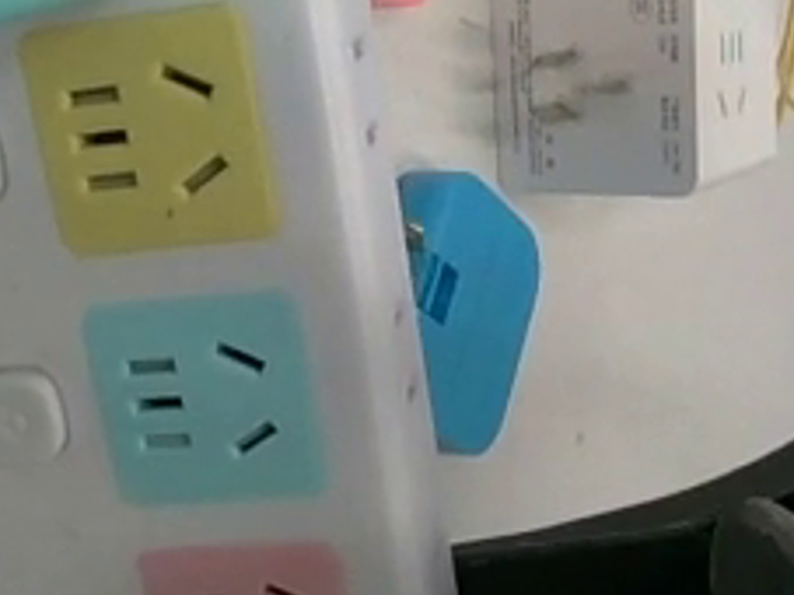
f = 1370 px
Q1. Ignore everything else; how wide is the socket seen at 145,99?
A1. 3 centimetres

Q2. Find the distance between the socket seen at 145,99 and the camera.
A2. 19 centimetres

